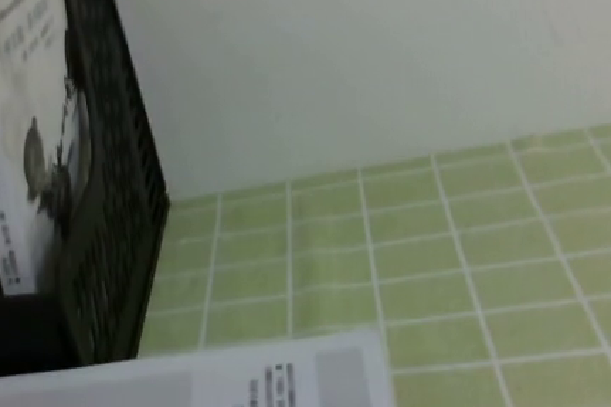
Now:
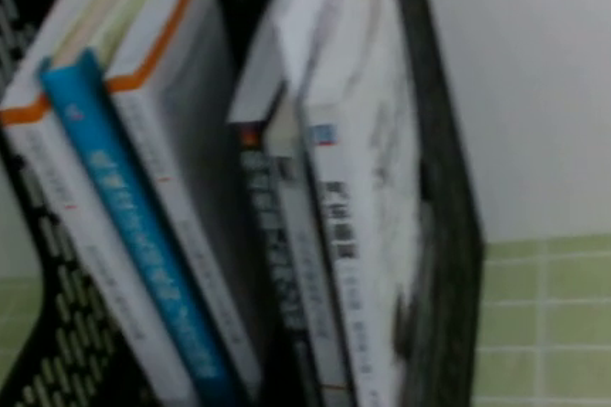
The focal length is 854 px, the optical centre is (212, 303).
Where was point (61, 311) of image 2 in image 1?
out of view
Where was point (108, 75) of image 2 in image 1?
out of view
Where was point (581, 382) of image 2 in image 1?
[247, 289]
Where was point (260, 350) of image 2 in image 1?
out of view
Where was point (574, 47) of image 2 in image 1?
out of view
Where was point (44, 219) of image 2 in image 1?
out of view
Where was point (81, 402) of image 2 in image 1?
out of view
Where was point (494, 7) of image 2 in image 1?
out of view
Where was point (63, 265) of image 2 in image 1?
out of view
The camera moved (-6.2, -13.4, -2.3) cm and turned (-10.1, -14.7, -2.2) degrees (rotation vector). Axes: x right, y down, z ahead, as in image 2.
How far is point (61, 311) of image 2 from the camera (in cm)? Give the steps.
In image 1: out of view, so can't triangulate
Depth by eye ≈ 53.5 cm
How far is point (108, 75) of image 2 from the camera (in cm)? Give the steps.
In image 1: out of view, so can't triangulate
Depth by eye ≈ 33.9 cm
